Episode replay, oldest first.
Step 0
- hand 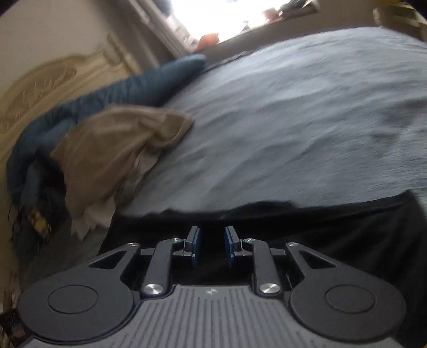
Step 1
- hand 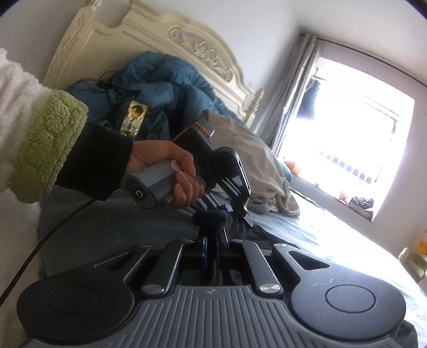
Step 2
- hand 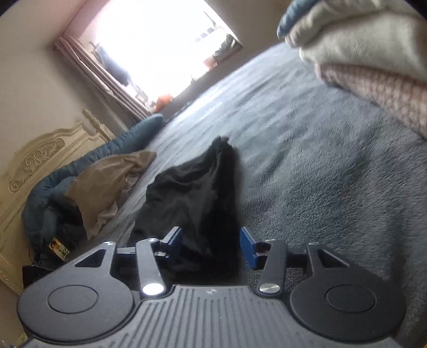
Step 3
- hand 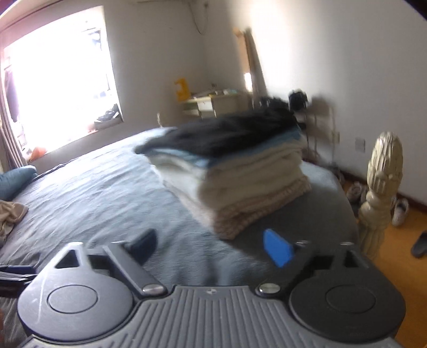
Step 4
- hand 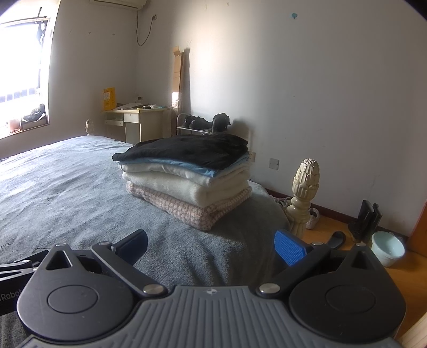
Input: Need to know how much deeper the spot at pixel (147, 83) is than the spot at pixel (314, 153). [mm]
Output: Relative to the camera, the spot at pixel (147, 83) is deeper than the spot at pixel (314, 153) by 763 millimetres.
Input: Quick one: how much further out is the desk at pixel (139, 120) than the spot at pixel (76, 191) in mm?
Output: From the viewpoint, the desk at pixel (139, 120) is farther than the spot at pixel (76, 191) by approximately 1185 millimetres.
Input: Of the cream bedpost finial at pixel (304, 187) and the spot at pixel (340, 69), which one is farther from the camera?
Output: When the spot at pixel (340, 69) and the cream bedpost finial at pixel (304, 187) are compared by camera distance, the farther is the spot at pixel (340, 69).
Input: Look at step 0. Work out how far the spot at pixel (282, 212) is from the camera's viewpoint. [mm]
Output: The image puts the spot at pixel (282, 212) at a depth of 180 millimetres.
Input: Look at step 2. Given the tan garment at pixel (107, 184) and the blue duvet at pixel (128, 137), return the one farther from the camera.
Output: Depth comparison of the tan garment at pixel (107, 184) and the blue duvet at pixel (128, 137): the farther is the blue duvet.
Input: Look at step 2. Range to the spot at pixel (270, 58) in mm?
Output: The camera is separated from the spot at pixel (270, 58) by 858 millimetres.
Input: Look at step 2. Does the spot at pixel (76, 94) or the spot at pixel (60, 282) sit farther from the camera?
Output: Checking the spot at pixel (76, 94) against the spot at pixel (60, 282), the farther from the camera turns out to be the spot at pixel (76, 94).
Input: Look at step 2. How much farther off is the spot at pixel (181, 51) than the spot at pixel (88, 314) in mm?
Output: With the spot at pixel (88, 314) set to zero depth, the spot at pixel (181, 51) sits at 2279 millimetres.
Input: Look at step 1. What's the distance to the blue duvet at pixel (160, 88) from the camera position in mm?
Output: The estimated depth of the blue duvet at pixel (160, 88) from the camera is 746 millimetres.
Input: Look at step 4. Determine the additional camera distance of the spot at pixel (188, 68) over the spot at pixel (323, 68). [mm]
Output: The range offset of the spot at pixel (188, 68) beyond the spot at pixel (323, 68) is 653 millimetres.
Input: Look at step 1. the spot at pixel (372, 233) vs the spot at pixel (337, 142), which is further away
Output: Depth comparison of the spot at pixel (372, 233) and the spot at pixel (337, 142): the farther is the spot at pixel (337, 142).
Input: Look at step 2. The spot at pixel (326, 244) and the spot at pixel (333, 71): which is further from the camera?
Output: For the spot at pixel (326, 244) versus the spot at pixel (333, 71), the deeper object is the spot at pixel (333, 71).
